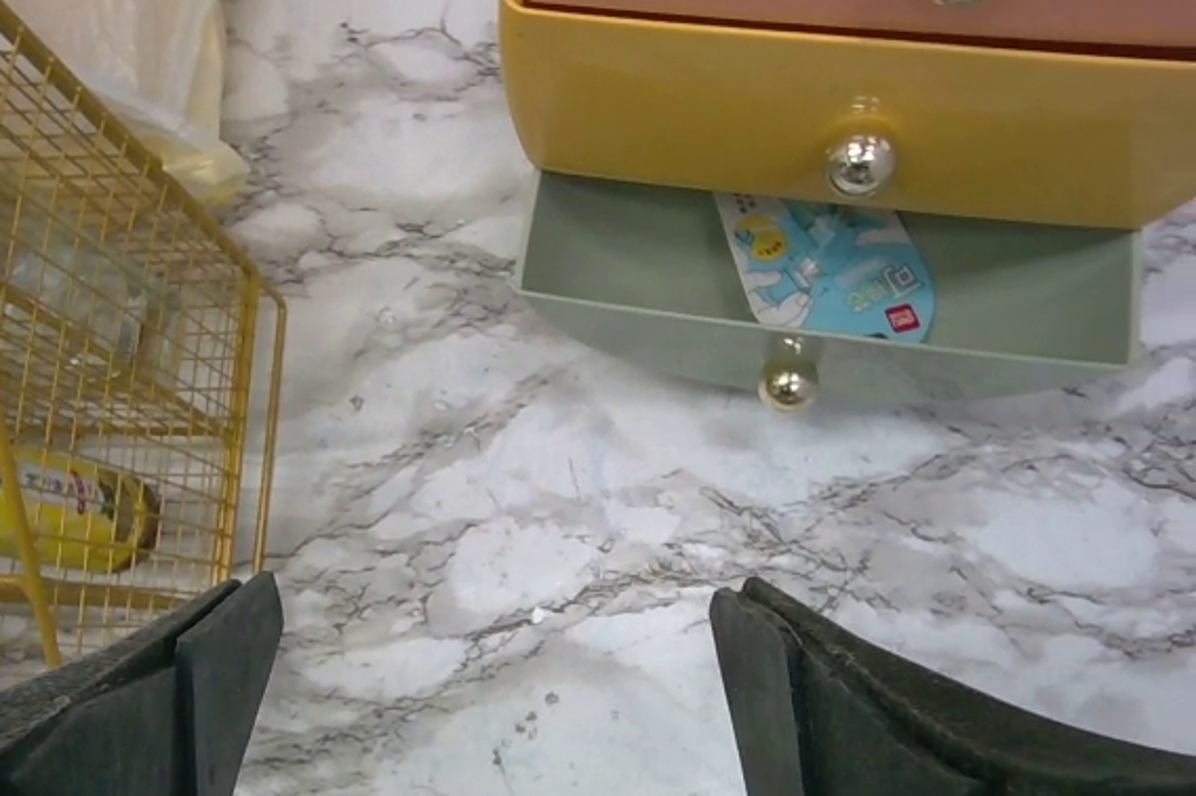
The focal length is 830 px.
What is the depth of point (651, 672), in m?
0.367
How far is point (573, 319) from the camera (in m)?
0.312
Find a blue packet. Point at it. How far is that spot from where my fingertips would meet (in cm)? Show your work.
Where the fingertips would meet: pixel (496, 601), depth ≈ 14.9 cm
Blue packet: pixel (830, 268), depth ≈ 34.6 cm
Ahead = object depth - fingertip depth = 34.6 - 14.9 = 19.7 cm
Right of the fingertips ≈ 13.3 cm
Down from the fingertips ≈ -11.4 cm
Total distance = √(ahead² + right² + down²) = √(19.7² + 13.3² + (-11.4)²) = 26.4 cm
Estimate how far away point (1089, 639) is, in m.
0.351
